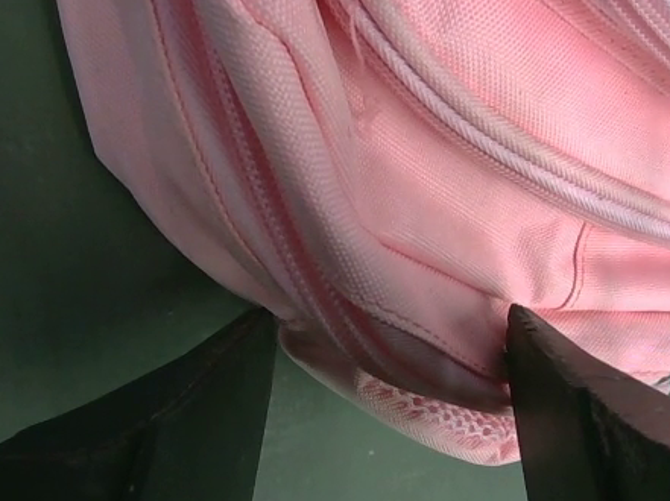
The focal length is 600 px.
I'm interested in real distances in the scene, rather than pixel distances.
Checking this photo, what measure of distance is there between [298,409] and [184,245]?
7.3 cm

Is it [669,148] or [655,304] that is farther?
[655,304]

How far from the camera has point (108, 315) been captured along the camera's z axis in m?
0.144

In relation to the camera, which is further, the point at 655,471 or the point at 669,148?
the point at 669,148

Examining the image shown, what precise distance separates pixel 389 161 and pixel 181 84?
0.041 metres

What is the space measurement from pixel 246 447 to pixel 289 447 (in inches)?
2.41

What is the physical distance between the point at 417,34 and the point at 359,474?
0.149 m

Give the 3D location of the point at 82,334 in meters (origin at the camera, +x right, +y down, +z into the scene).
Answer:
(-0.058, 0.019, 0.141)

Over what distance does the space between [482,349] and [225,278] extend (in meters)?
0.060

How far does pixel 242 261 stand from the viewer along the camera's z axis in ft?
0.400

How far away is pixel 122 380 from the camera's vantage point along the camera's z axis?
0.147 metres

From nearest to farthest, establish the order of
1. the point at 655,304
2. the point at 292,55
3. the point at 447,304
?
the point at 292,55, the point at 447,304, the point at 655,304

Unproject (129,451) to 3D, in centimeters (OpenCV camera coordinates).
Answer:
(-2.4, 2.3, 7.1)

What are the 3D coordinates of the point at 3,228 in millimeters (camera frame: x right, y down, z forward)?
(-69, -5, 129)

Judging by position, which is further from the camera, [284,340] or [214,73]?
[284,340]

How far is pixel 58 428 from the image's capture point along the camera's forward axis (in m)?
0.078

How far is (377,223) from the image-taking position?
0.118 meters

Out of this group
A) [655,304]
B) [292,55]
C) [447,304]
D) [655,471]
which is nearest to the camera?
[655,471]

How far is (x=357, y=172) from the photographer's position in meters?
0.113

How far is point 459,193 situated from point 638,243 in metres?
0.064

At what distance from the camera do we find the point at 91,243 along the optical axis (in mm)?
139

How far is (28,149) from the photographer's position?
0.425 feet

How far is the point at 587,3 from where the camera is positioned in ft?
0.343
